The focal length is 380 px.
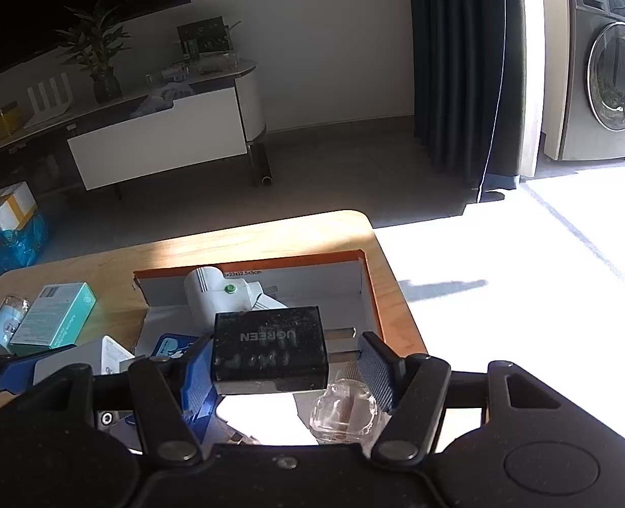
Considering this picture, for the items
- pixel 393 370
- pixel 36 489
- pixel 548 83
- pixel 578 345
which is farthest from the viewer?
pixel 548 83

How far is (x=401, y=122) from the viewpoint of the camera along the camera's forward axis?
5.221 feet

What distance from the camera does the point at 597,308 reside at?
76.6 centimetres

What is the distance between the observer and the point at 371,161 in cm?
143.9

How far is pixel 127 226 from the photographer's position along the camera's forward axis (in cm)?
125.9

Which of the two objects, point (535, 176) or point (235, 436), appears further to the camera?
point (535, 176)

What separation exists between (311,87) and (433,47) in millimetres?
546

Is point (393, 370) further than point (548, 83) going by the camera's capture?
No

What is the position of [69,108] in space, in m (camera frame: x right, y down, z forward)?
(-0.963, -0.585, 1.210)

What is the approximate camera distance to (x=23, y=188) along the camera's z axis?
1097 millimetres

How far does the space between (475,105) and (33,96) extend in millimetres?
1727

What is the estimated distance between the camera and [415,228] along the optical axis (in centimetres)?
108.4

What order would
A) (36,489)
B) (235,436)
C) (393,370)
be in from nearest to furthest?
(36,489) < (393,370) < (235,436)

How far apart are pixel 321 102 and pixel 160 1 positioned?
2.605 ft

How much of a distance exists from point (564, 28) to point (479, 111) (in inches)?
23.18

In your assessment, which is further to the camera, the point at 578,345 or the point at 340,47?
the point at 340,47

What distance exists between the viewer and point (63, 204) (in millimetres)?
1403

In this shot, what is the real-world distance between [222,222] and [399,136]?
2.924 ft

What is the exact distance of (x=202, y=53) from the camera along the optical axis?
1255 mm

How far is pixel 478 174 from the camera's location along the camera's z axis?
3.704 ft

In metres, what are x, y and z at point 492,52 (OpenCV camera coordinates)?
(0.523, -0.568, 0.880)

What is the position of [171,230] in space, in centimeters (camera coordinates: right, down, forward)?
(-46.8, -7.7, 119.9)

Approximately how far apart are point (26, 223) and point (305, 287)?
1.288 m
